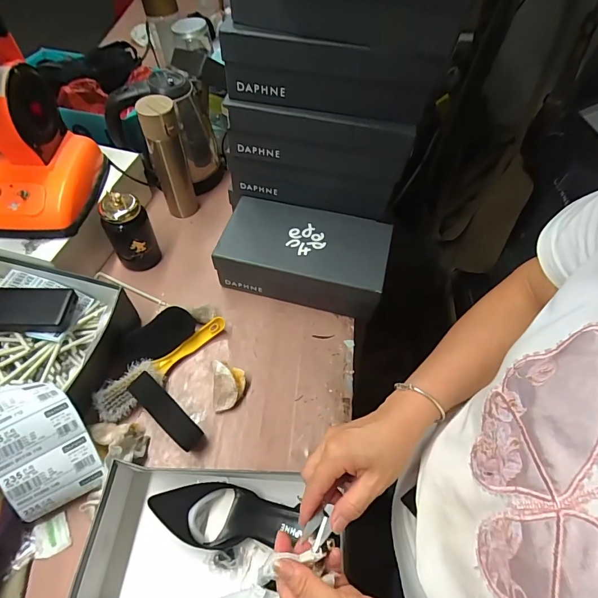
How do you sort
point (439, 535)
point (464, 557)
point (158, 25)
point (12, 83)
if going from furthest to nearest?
point (158, 25) → point (12, 83) → point (439, 535) → point (464, 557)

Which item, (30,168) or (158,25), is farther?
(158,25)

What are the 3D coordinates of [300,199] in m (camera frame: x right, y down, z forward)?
(0.004, -0.183, 0.706)

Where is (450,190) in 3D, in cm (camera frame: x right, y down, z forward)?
(33.0, -23.7, 83.3)

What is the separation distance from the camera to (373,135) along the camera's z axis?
569 millimetres

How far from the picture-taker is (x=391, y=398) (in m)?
0.395

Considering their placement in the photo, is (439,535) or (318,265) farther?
(318,265)

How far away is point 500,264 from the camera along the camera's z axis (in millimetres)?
875

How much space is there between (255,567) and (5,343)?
501 millimetres

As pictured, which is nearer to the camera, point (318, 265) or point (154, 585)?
point (154, 585)

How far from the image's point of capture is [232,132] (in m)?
0.609

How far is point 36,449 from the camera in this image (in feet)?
1.553

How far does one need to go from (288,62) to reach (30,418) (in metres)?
0.575

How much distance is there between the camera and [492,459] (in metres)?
0.275

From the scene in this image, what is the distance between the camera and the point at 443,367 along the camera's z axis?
1.280ft

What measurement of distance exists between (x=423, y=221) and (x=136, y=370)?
671 mm

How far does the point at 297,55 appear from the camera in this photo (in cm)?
52.0

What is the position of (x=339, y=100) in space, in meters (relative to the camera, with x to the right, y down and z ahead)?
(0.059, -0.288, 0.553)

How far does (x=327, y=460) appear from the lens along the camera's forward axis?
34.7cm

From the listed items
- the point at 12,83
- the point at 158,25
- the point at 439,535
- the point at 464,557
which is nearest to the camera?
the point at 464,557

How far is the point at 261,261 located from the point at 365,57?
330 millimetres

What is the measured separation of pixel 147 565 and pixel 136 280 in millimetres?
463

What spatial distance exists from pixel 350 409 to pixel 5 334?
0.558 meters
